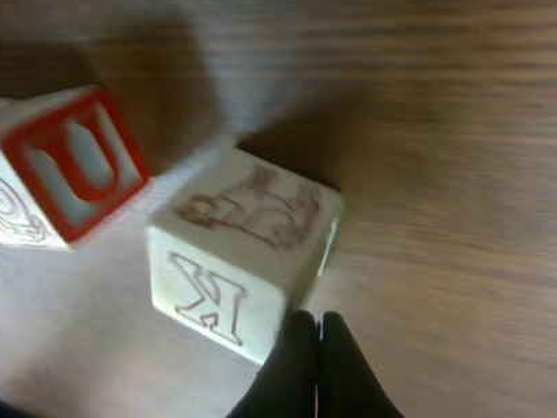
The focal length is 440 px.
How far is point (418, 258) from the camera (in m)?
0.101
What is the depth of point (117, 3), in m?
0.096
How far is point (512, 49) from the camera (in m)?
0.070
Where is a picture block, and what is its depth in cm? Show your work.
Pixel: (241, 233)
Edge pixels: (193, 328), (276, 168)
Apparent span = √((276 - 193)² + (328 - 168)²) = 180 px
Physical span ≈ 3.9 cm
Depth = focal length · physical span / apparent span = 440 · 3.9 / 180 = 9.5 cm
